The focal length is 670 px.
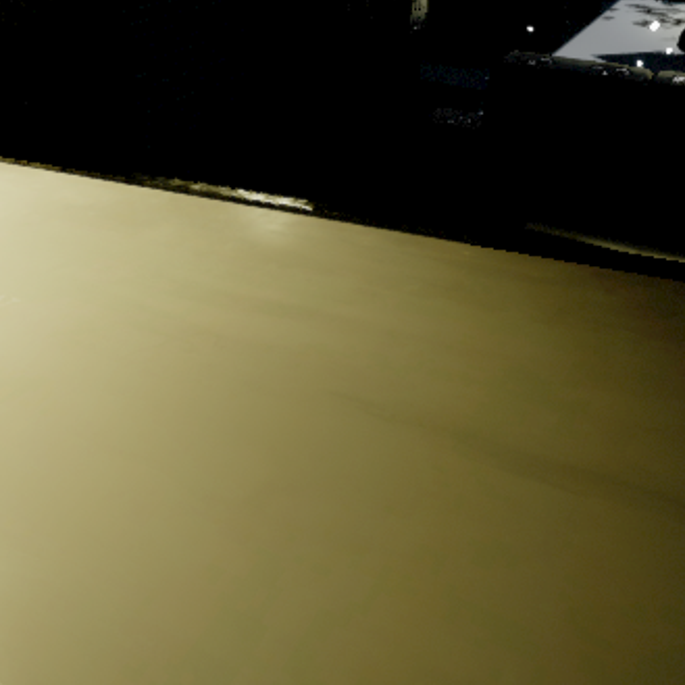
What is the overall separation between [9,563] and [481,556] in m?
0.72

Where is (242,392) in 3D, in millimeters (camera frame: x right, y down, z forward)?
(-207, 103, 1341)

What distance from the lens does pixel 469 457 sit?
1180 mm

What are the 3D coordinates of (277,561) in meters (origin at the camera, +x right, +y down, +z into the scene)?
(-0.10, 0.33, 1.00)

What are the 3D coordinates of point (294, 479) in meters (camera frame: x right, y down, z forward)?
(-0.09, 0.24, 1.14)

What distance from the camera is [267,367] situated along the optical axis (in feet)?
4.63

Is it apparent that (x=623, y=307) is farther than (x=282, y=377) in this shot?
Yes

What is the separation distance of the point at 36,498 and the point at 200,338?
0.53 meters

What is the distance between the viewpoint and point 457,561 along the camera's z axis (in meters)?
1.00

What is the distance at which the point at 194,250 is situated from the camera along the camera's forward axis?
1899mm

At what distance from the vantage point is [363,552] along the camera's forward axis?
39.8 inches

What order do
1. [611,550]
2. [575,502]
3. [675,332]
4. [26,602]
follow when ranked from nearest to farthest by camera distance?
[26,602] < [611,550] < [575,502] < [675,332]

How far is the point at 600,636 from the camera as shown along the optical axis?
90 centimetres

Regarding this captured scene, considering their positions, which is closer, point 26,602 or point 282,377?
point 26,602

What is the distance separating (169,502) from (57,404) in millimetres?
395

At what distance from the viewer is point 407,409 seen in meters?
1.29

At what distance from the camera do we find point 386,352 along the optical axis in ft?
4.75

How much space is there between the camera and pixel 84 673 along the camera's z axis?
847 millimetres

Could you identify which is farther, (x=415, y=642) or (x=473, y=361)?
(x=473, y=361)

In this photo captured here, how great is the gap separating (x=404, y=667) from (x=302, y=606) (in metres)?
0.16

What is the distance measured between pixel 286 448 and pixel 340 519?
191 mm

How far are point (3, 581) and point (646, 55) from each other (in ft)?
68.1

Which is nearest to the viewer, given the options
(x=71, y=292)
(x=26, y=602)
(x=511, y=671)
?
(x=511, y=671)
